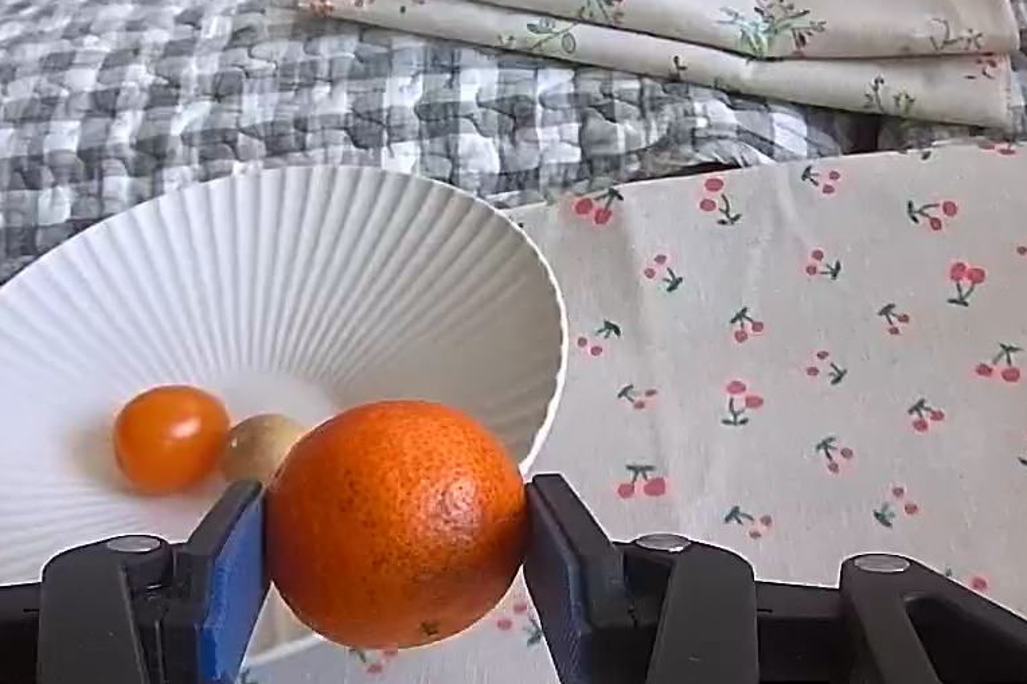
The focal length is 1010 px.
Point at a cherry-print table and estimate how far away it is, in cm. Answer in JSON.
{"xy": [937, 352], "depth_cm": 28.0}
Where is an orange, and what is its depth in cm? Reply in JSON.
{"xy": [395, 523], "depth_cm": 12.4}
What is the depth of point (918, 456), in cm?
25.6
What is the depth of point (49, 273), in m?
0.365
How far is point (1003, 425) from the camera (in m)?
0.251
